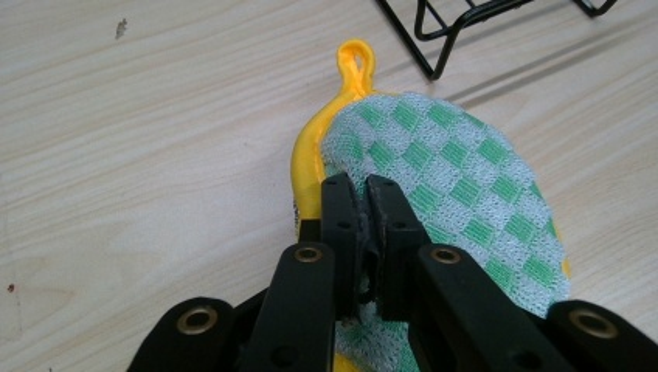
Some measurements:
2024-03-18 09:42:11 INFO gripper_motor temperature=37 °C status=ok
Which of the point at 300,168 and the point at 412,236 is at the front, depth-wise? point at 412,236
Which is at a greater distance from the camera, the point at 525,285 or the point at 457,192? point at 457,192
How much distance lies between the point at 300,168 and the point at 457,192, point to point (centimetres)? Digits only. 6
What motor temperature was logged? 37 °C
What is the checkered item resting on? It is resting on a light wood-grain surface.
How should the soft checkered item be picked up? Pinch its fabric or edge gently
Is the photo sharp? Slightly soft and grainy
